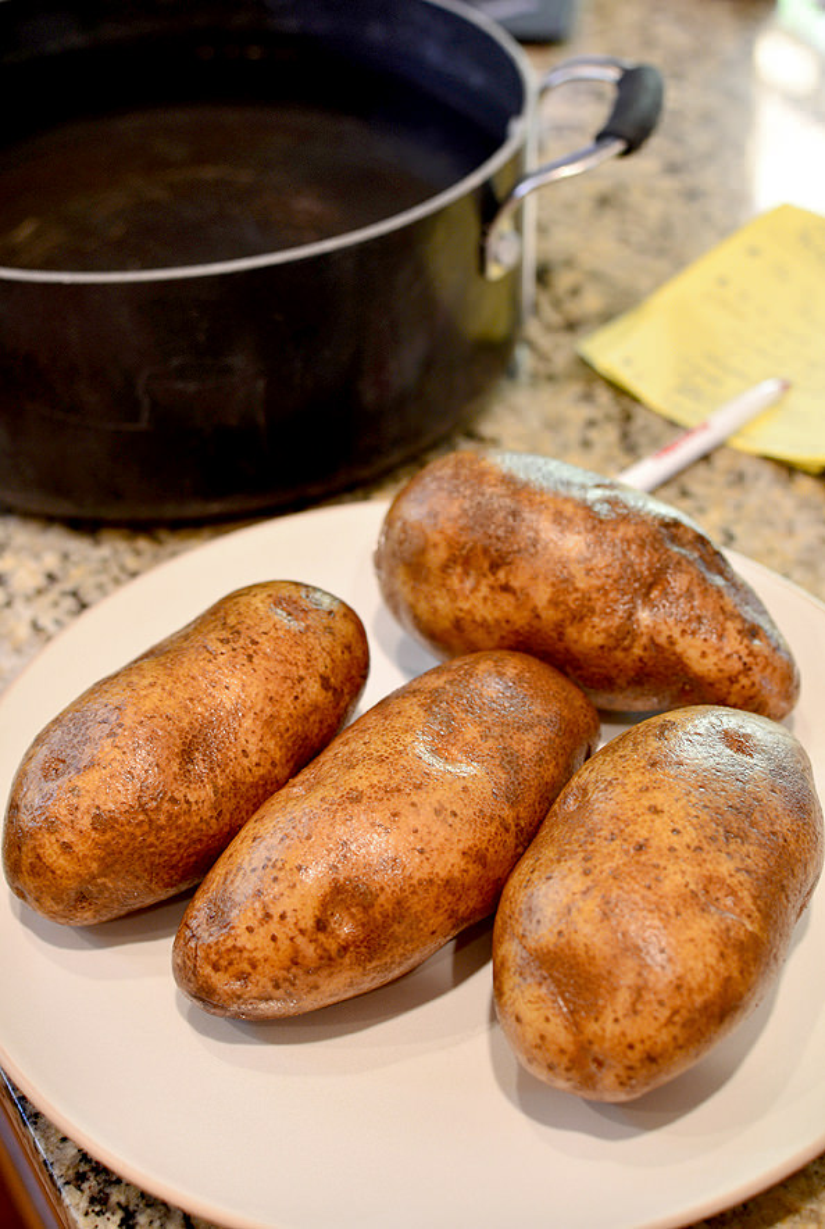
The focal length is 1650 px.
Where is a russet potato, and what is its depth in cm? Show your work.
Pixel: (385, 839)
Endpoints: (197, 1001), (568, 681)
Size in pixels = √((568 - 197)² + (1001 - 681)²) = 490 px
Actual size ≈ 12.4 cm
Distance = focal length × actual size / size in pixels = 1650 × 12.4 / 490 = 41.8 cm
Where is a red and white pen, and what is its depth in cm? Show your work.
Pixel: (703, 436)
Endpoints: (628, 485), (789, 381)
Size in pixels = √((789 - 628)² + (485 - 381)²) = 192 px
Actual size ≈ 7.0 cm
Distance = focal length × actual size / size in pixels = 1650 × 7.0 / 192 = 60.2 cm
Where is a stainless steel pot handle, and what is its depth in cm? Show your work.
Pixel: (603, 145)
Endpoints: (484, 270), (645, 64)
Size in pixels = √((645 - 484)² + (270 - 64)²) = 261 px
Actual size ≈ 8.9 cm
Distance = focal length × actual size / size in pixels = 1650 × 8.9 / 261 = 56.3 cm
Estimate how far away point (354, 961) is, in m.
0.409
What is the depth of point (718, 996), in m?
0.388
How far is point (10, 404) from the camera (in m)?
0.520
